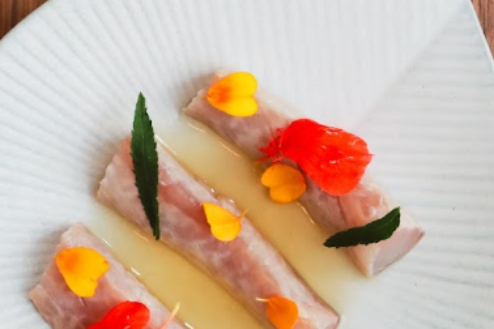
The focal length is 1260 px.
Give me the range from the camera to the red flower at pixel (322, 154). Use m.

The red flower at pixel (322, 154) is at a depth of 0.415 meters.

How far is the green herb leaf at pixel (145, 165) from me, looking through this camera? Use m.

The distance from the camera to the green herb leaf at pixel (145, 165) is 0.412 meters.

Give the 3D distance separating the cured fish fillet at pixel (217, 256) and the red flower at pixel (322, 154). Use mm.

From the cured fish fillet at pixel (217, 256) to the red flower at pixel (322, 154) it is 51 millimeters.

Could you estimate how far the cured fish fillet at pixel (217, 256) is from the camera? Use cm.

The camera sees the cured fish fillet at pixel (217, 256) at a depth of 42.7 centimeters.

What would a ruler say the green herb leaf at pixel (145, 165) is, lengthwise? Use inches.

Along its longest axis, the green herb leaf at pixel (145, 165) measures 1.9 inches.

